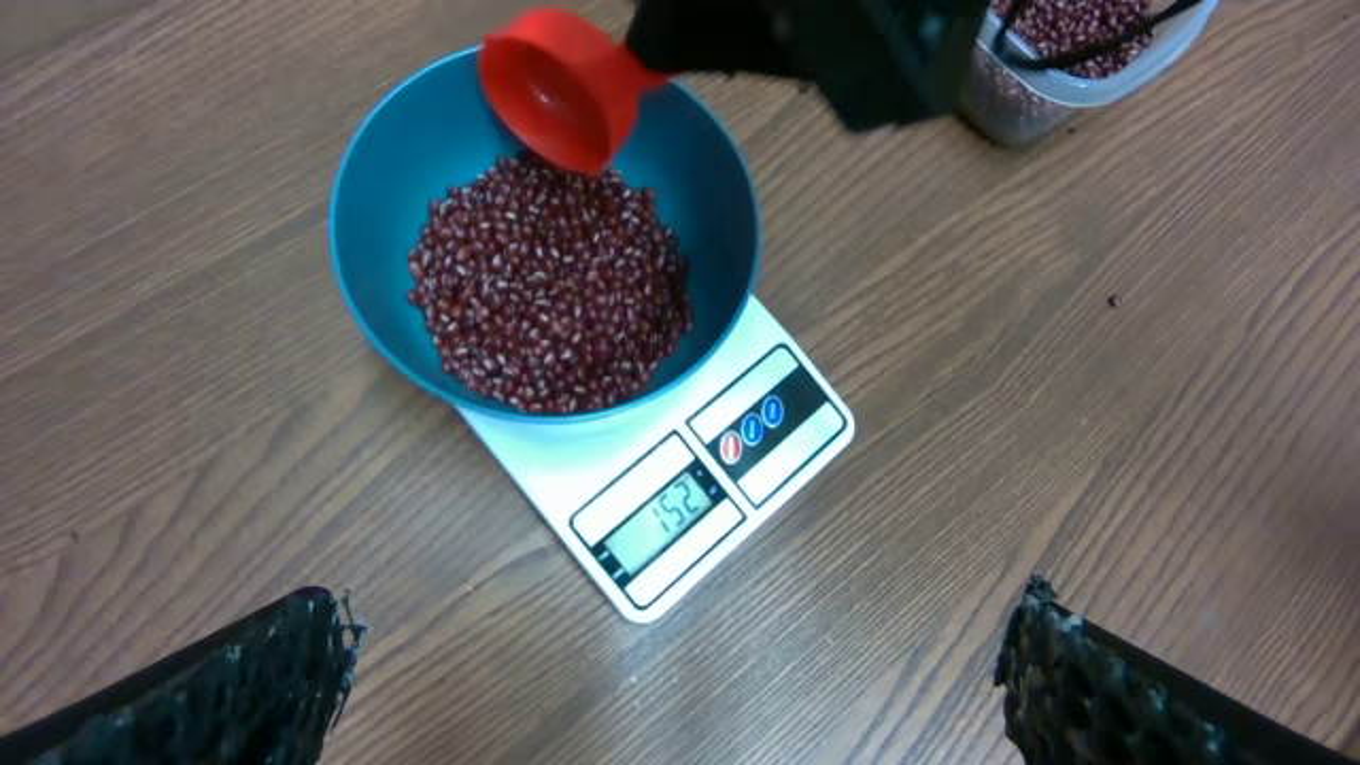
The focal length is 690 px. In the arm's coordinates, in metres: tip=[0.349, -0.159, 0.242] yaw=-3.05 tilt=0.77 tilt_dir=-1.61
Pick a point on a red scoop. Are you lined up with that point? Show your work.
Red scoop: at (564, 77)
Where the gripper would land if lowered vertically: (613, 612)
Error right in the image: about -0.031 m
Error up in the image: about 0.200 m
Image right, in the arm's axes = (cos(yaw), sin(yaw)) = (cos(-3.05), sin(-3.05)) = (-0.996, -0.091)
Image up, in the arm's axes = (-sin(yaw), cos(yaw)) = (0.091, -0.996)
Move = error right * image right + error up * image up = -0.031 * (-0.996, -0.091) + 0.200 * (0.091, -0.996) = (0.049, -0.196) m
Target = tip + move = (0.349, -0.159) + (0.049, -0.196) = (0.398, -0.355) m
Length of the move = sqrt(0.049^2 + (-0.196)^2) = 0.202 m
Lined up (within 0.02 m)? 0.202 >= 0.02, so no
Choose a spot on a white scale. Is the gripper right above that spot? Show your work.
White scale: at (653, 485)
Where the gripper would land if lowered vertically: (613, 612)
Error right in the image: about 0.016 m
Error up in the image: about 0.058 m
Image right, in the arm's axes = (cos(yaw), sin(yaw)) = (cos(-3.05), sin(-3.05)) = (-0.996, -0.091)
Image up, in the arm's axes = (-sin(yaw), cos(yaw)) = (0.091, -0.996)
Move = error right * image right + error up * image up = 0.016 * (-0.996, -0.091) + 0.058 * (0.091, -0.996) = (-0.011, -0.059) m
Target = tip + move = (0.349, -0.159) + (-0.011, -0.059) = (0.338, -0.218) m
Length of the move = sqrt((-0.011)^2 + (-0.059)^2) = 0.060 m
Lined up (within 0.02 m)? 0.060 >= 0.02, so no
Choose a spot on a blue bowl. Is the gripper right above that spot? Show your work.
Blue bowl: at (432, 139)
Where the gripper would land if lowered vertically: (613, 612)
Error right in the image: about -0.090 m
Error up in the image: about 0.198 m
Image right, in the arm's axes = (cos(yaw), sin(yaw)) = (cos(-3.05), sin(-3.05)) = (-0.996, -0.091)
Image up, in the arm's axes = (-sin(yaw), cos(yaw)) = (0.091, -0.996)
Move = error right * image right + error up * image up = -0.090 * (-0.996, -0.091) + 0.198 * (0.091, -0.996) = (0.108, -0.189) m
Target = tip + move = (0.349, -0.159) + (0.108, -0.189) = (0.457, -0.348) m
Length of the move = sqrt(0.108^2 + (-0.189)^2) = 0.218 m
Lined up (within 0.02 m)? 0.218 >= 0.02, so no
